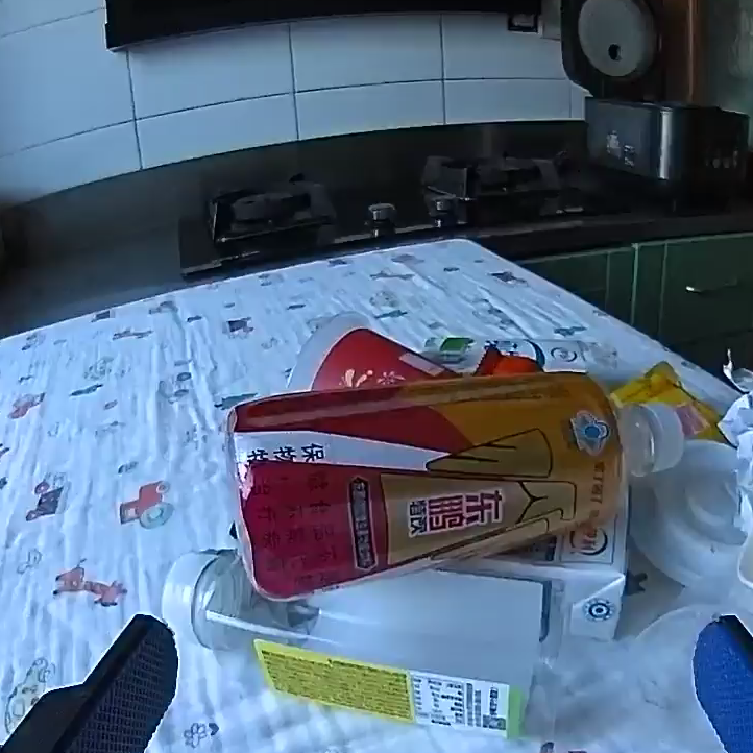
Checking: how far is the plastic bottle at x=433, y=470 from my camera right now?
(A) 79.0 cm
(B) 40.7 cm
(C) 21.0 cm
C
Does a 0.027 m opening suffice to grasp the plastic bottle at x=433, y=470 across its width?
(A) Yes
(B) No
B
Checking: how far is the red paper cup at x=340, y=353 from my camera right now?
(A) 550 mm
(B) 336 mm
B
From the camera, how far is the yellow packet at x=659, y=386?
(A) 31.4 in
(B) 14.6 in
B
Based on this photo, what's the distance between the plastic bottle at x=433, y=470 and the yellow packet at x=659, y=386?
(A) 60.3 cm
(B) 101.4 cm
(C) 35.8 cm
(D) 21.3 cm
D
